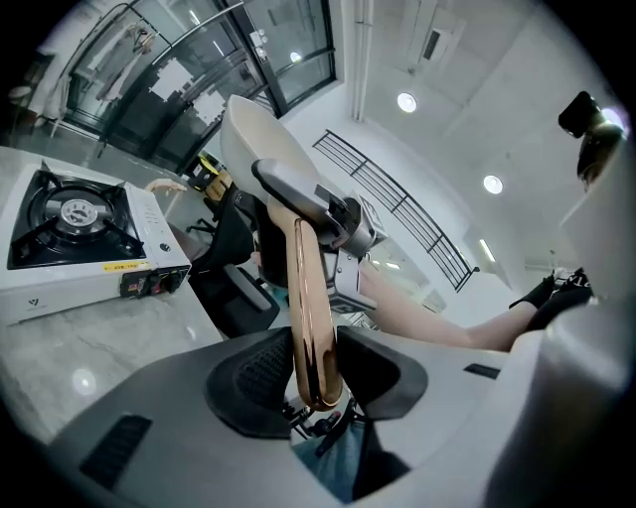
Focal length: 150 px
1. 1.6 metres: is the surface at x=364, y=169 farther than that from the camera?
Yes
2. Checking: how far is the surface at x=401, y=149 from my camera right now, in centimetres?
355.3 centimetres
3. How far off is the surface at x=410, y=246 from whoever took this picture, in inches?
138.9 inches
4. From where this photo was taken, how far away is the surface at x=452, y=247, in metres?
3.369 metres
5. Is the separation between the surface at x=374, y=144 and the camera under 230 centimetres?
No
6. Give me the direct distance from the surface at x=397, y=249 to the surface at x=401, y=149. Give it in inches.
119.2 inches
